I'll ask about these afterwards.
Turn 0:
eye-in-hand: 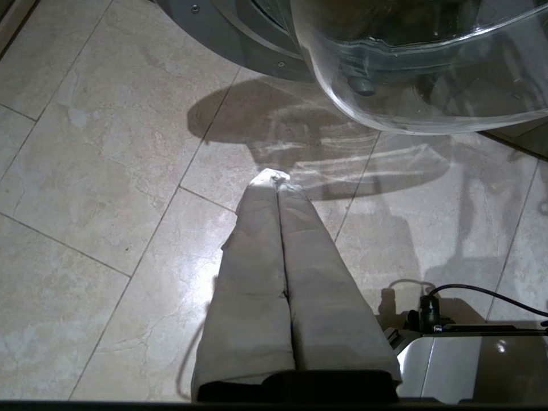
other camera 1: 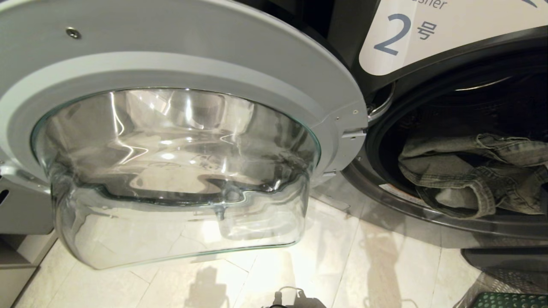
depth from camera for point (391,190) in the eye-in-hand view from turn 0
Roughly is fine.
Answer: 32 inches
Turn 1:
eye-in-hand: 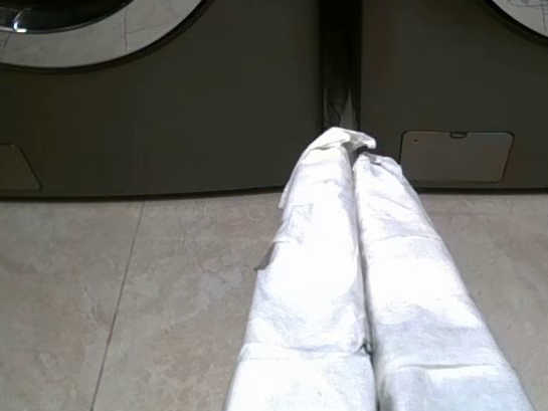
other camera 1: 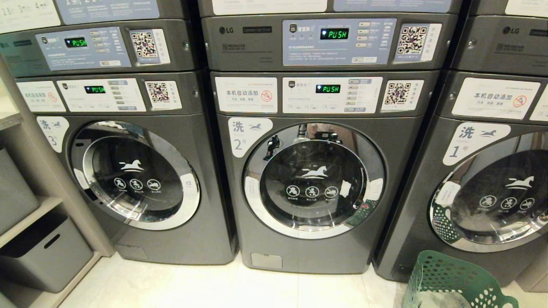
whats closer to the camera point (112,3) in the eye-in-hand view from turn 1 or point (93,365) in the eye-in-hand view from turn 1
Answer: Point (112,3) in the eye-in-hand view from turn 1
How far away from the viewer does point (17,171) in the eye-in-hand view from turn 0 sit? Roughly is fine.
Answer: 30 inches
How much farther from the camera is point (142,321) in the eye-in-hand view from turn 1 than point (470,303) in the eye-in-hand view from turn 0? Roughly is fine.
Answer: 9 inches
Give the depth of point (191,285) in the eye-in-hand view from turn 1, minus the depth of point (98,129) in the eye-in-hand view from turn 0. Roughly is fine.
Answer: 10 inches
